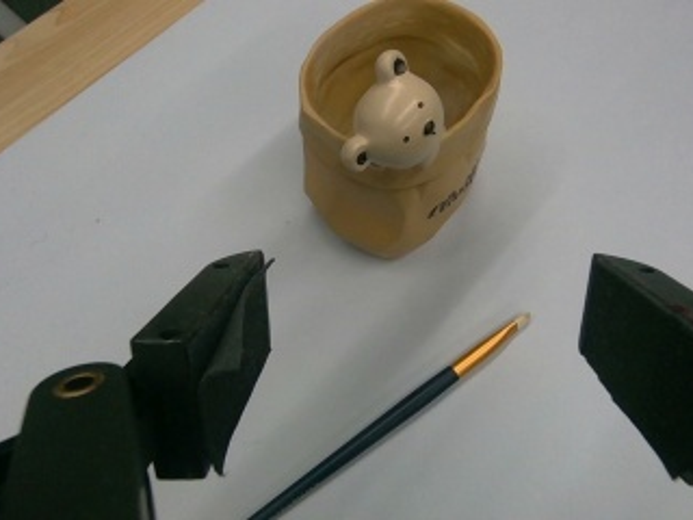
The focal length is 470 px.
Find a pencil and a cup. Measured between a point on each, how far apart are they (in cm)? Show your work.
Pencil: at (397, 417), depth ≈ 19.5 cm
Cup: at (399, 124), depth ≈ 13.5 cm
Gap in the image plane ≈ 10.4 cm
Depth gap = 19.5 − 13.5 = 6.0 cm
Straight-line distance = √(gap in the image plane² + depth gap²) = √(10.4² + 6.0²) = 12.0 cm
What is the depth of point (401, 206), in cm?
18.2
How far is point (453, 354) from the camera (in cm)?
20.9
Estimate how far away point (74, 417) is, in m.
0.062
